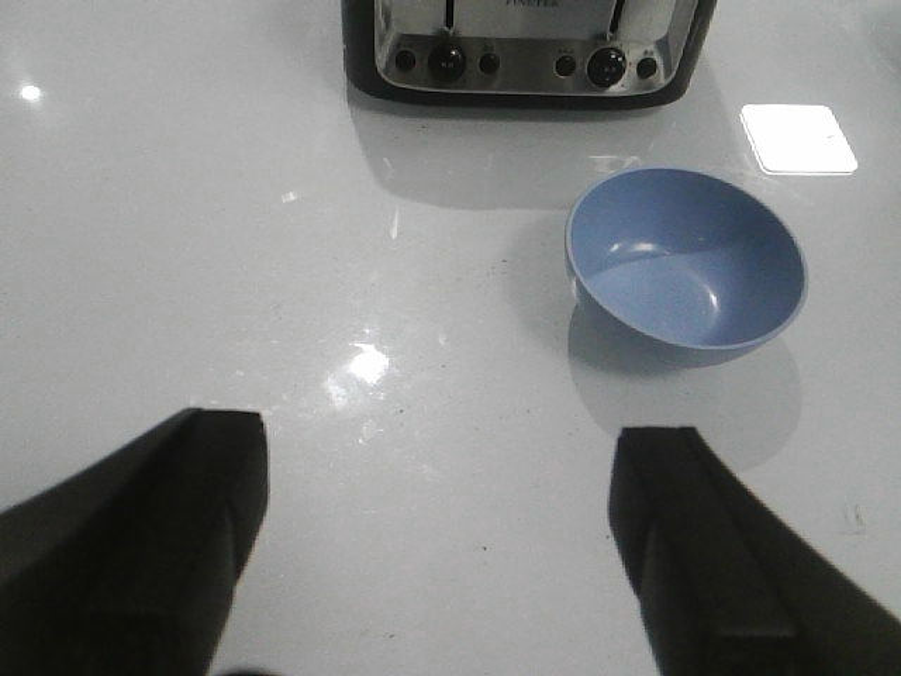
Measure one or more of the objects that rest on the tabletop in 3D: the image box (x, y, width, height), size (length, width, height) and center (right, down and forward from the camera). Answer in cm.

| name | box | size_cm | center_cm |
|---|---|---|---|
| blue bowl | [566, 168, 239, 198] | [13.4, 12.9, 5.9] | [13.4, -3.4, 41.5] |

